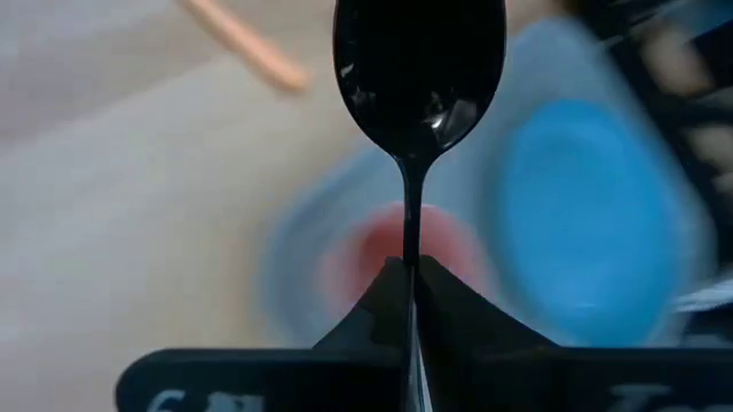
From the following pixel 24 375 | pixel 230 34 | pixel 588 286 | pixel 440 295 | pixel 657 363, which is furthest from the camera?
pixel 588 286

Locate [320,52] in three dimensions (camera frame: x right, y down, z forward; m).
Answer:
(-0.042, -0.134, 0.312)

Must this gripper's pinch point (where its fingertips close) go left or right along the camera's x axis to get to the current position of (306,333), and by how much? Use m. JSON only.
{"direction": "left", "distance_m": 0.057}

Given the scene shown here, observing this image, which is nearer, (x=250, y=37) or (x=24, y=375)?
(x=24, y=375)

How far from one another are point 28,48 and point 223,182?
140 millimetres

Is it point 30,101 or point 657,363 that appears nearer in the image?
point 657,363

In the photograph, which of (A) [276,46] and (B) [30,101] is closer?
(B) [30,101]

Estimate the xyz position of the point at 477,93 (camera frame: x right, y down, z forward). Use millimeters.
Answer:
(28, -30, 96)

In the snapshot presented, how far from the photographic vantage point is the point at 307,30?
31.0 centimetres

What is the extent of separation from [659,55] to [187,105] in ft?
1.844

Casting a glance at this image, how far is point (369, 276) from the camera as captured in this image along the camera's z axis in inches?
11.63

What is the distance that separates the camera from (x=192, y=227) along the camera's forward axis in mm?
254

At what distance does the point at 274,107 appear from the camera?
0.950ft

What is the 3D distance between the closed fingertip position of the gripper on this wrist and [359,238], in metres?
0.190

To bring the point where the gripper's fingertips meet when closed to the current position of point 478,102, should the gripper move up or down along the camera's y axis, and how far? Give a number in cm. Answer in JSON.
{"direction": "up", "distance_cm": 4.7}

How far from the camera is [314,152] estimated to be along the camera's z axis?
298mm

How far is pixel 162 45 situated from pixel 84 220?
0.432 feet

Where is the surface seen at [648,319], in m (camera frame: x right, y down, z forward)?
(0.289, 0.113, 0.380)

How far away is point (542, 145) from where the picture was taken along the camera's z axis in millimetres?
393

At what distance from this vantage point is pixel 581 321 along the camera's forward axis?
1.225ft

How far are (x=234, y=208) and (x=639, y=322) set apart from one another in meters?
0.410

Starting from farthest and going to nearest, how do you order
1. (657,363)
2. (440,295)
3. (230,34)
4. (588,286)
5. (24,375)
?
(588,286) → (230,34) → (24,375) → (440,295) → (657,363)

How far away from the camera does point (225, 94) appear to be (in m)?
0.275

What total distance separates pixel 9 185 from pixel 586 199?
0.496 metres

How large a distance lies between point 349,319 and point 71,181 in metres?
0.247

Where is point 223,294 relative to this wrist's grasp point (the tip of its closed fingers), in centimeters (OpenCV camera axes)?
(-11.1, 3.9, 14.7)

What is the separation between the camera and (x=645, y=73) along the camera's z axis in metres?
0.465
